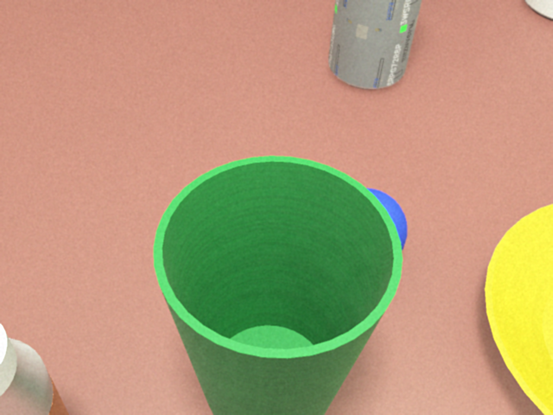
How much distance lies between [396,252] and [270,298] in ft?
0.315

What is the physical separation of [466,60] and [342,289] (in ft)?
0.845

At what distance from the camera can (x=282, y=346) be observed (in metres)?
0.318

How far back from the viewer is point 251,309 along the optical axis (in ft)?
1.031

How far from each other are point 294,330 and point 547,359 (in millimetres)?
121

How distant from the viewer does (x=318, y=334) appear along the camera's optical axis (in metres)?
0.311

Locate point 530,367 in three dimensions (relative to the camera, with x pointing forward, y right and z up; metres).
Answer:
(0.304, 0.115, -0.073)

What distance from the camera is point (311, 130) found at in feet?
1.377

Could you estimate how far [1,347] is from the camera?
0.213 meters

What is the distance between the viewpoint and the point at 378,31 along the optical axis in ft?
1.334

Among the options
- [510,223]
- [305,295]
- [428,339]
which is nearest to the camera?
[305,295]

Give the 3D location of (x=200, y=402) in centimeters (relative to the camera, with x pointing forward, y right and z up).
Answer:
(30.3, -3.5, -8.8)

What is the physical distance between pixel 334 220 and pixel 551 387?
13.2 cm

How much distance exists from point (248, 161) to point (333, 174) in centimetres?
3.2

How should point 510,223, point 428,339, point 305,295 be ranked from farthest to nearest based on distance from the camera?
point 510,223, point 428,339, point 305,295

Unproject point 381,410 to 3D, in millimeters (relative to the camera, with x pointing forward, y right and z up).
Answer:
(304, 48, -92)

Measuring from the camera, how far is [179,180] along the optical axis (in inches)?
15.29

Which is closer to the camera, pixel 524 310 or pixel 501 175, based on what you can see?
pixel 524 310

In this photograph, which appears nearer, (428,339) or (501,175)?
(428,339)

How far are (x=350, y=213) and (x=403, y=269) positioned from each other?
0.109 meters

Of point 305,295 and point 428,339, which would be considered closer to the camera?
point 305,295

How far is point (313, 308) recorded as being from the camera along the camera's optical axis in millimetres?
305

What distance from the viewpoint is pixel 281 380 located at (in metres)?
0.221
